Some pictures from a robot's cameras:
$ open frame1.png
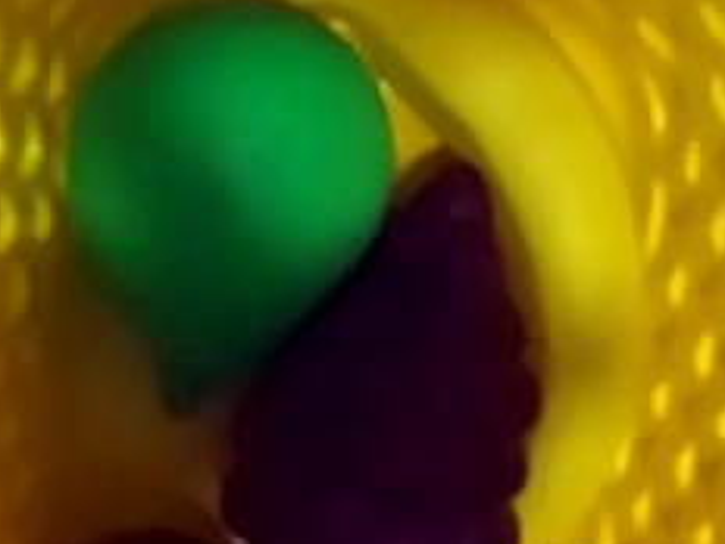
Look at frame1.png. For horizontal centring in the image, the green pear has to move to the right.
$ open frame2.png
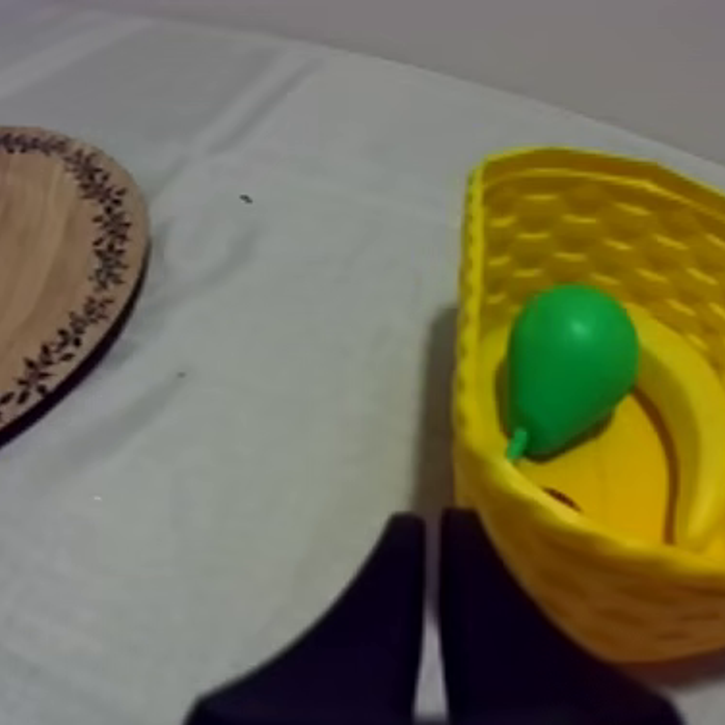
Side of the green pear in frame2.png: right.
